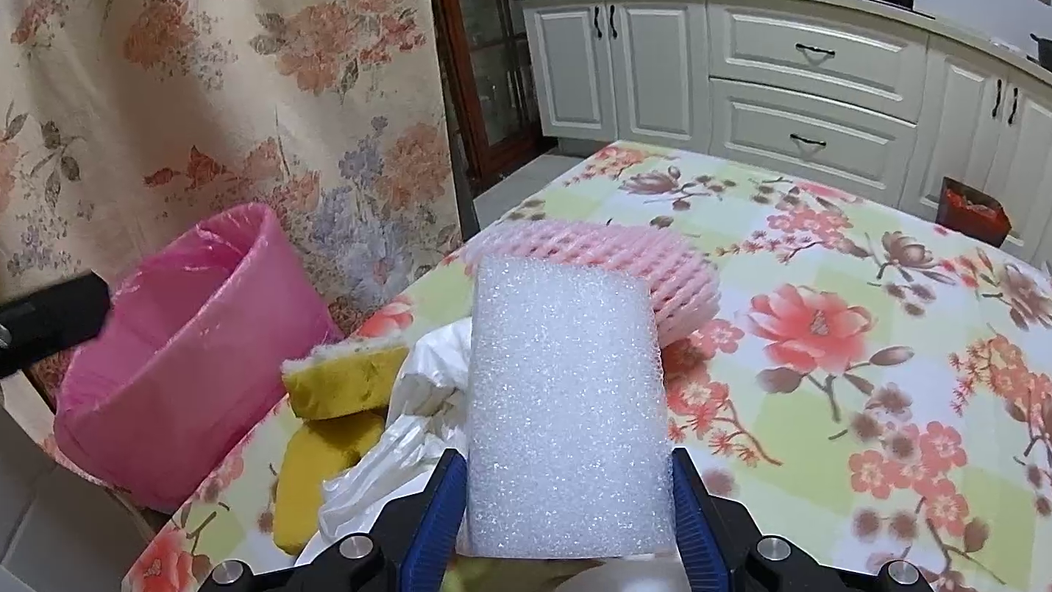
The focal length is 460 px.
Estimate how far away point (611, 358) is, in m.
0.119
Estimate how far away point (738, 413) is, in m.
0.197
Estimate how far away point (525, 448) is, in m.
0.101
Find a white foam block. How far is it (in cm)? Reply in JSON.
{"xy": [568, 423], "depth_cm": 10.6}
